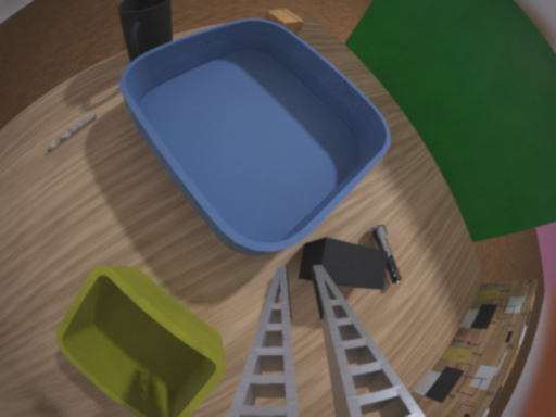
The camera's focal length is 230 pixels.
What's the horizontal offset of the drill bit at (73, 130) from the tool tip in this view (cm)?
27.7 cm left.
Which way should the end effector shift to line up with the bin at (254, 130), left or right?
Left.
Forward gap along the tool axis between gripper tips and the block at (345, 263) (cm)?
Approximately 7.8 cm.
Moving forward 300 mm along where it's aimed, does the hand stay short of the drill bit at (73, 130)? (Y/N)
N.
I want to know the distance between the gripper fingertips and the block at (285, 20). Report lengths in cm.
Approximately 40.1 cm.
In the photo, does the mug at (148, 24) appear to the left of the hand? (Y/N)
Y.
